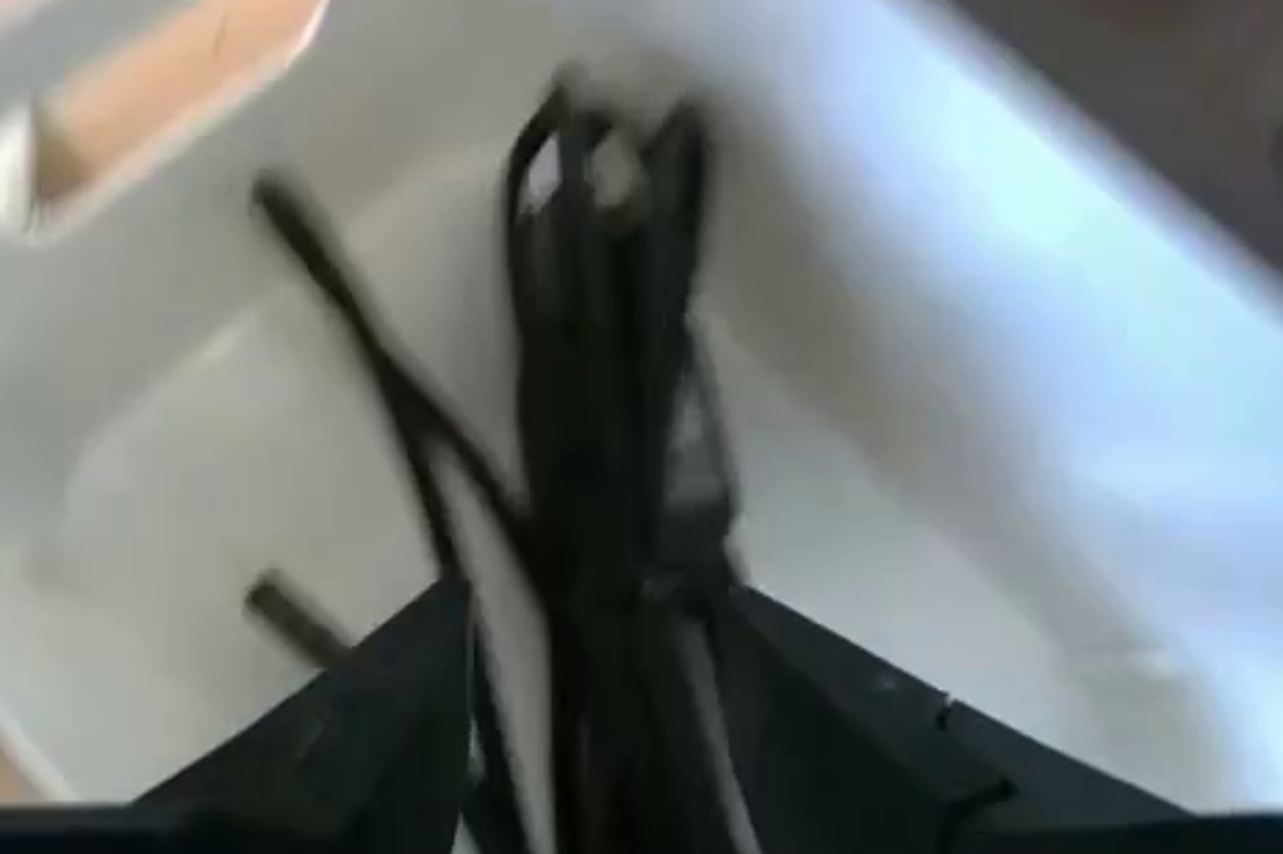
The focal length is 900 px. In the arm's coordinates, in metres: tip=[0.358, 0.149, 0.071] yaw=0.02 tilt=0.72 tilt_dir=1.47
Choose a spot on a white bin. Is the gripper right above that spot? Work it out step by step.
White bin: pixel (37, 433)
Where the gripper would land: (549, 671)
Gap right in the picture ≈ -0.087 m
Gap up in the picture ≈ 0.038 m
Picture right, in the arm's axes = (cos(yaw), sin(yaw)) = (cos(0.02), sin(0.02)) = (1.000, 0.020)
Picture up, in the arm's axes = (-sin(yaw), cos(yaw)) = (-0.020, 1.000)
Move = gap right · picture right + gap up · picture up = -0.087 · (1.000, 0.020) + 0.038 · (-0.020, 1.000) = (-0.088, 0.036) m
Goal = tip + move = (0.358, 0.149) + (-0.088, 0.036) = (0.270, 0.185) m
Length of the move = √((-0.088)² + 0.036²) = 0.095 m
Lined up (within 0.02 m)? 0.095 ≥ 0.02, so no
